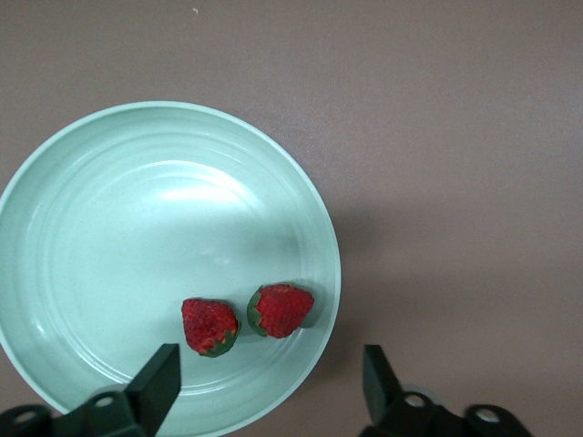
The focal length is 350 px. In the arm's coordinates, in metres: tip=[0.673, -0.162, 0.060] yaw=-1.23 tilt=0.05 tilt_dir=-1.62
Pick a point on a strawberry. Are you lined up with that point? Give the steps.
Strawberry: at (278, 307)
Spot straight below the gripper: (273, 325)
Error right in the image ≈ 0.002 m
Error up in the image ≈ 0.010 m
Image right, in the arm's axes = (cos(yaw), sin(yaw)) = (cos(-1.23), sin(-1.23)) = (0.334, -0.942)
Image up, in the arm's axes = (-sin(yaw), cos(yaw)) = (0.942, 0.334)
Move = error right * image right + error up * image up = 0.002 * (0.334, -0.942) + 0.010 * (0.942, 0.334) = (0.010, 0.001) m
New position = tip + move = (0.673, -0.162) + (0.010, 0.001) = (0.683, -0.161) m
Distance to move = sqrt(0.010^2 + 0.001^2) = 0.010 m
Lined up (within 0.02 m)? 0.010 < 0.02, so yes
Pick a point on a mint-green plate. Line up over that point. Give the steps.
Mint-green plate: at (152, 205)
Spot straight below the gripper: (273, 325)
Error right in the image ≈ -0.071 m
Error up in the image ≈ 0.069 m
Image right, in the arm's axes = (cos(yaw), sin(yaw)) = (cos(-1.23), sin(-1.23)) = (0.334, -0.942)
Image up, in the arm's axes = (-sin(yaw), cos(yaw)) = (0.942, 0.334)
Move = error right * image right + error up * image up = -0.071 * (0.334, -0.942) + 0.069 * (0.942, 0.334) = (0.041, 0.090) m
New position = tip + move = (0.673, -0.162) + (0.041, 0.090) = (0.714, -0.072) m
Distance to move = sqrt(0.041^2 + 0.090^2) = 0.099 m
Lined up before the move (within 0.02 m)? 0.099 >= 0.02, so no
